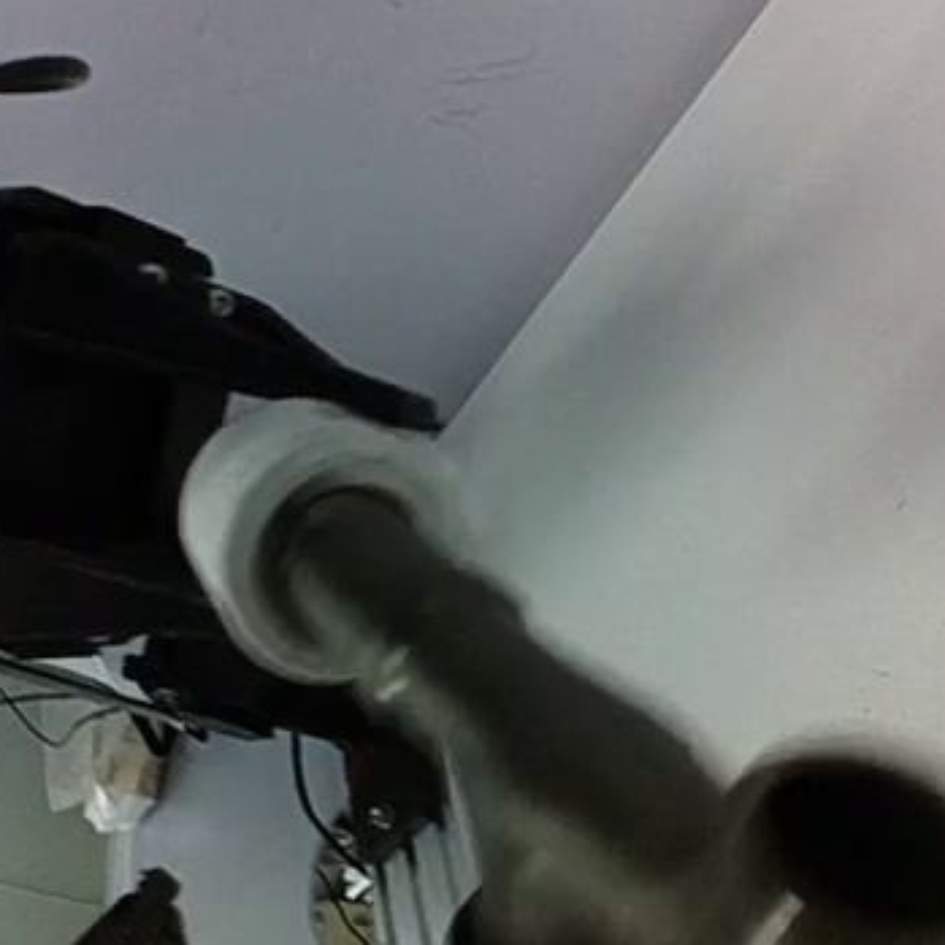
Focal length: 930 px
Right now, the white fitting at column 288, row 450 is 6.8 centimetres from the gripper tips.
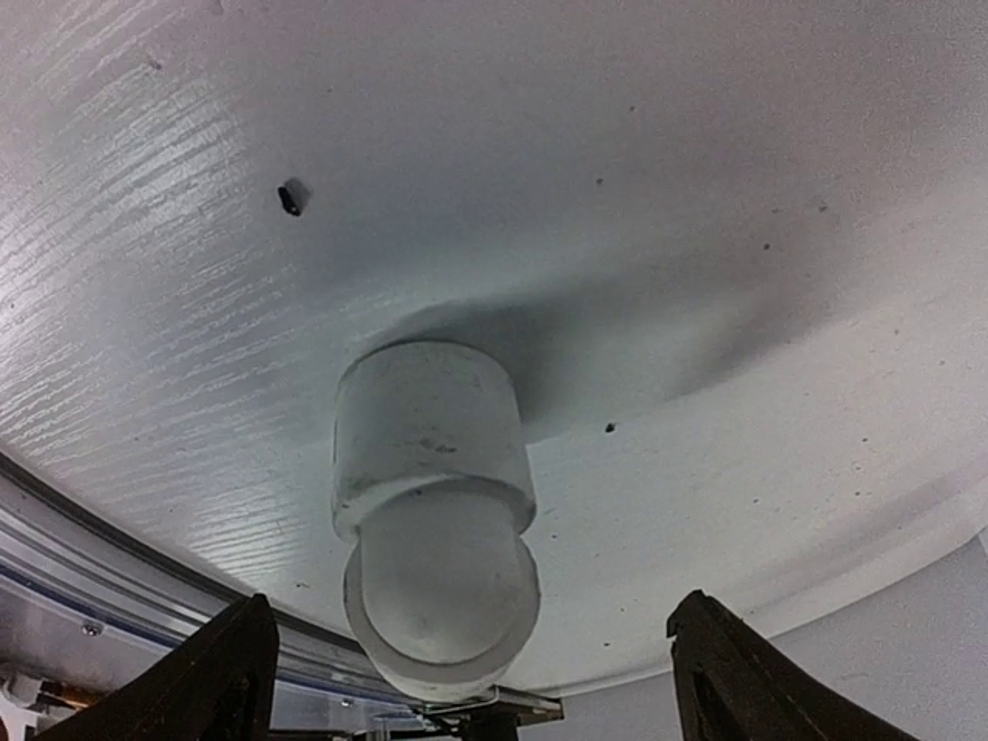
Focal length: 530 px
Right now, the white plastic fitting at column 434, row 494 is 3.5 centimetres from the gripper tips.
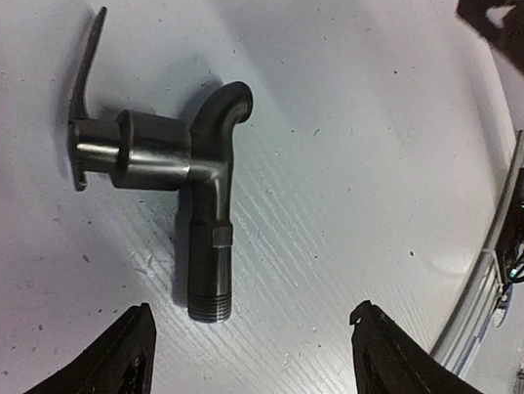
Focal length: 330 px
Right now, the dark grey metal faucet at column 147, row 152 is 6.7 centimetres from the gripper tips.
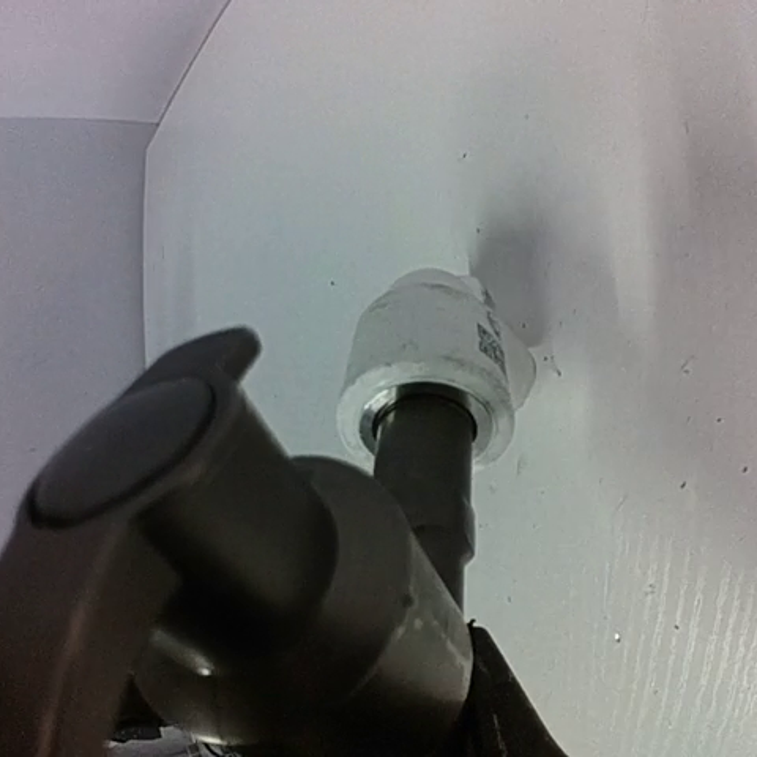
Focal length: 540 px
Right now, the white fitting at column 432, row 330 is 6.4 centimetres from the gripper tips.
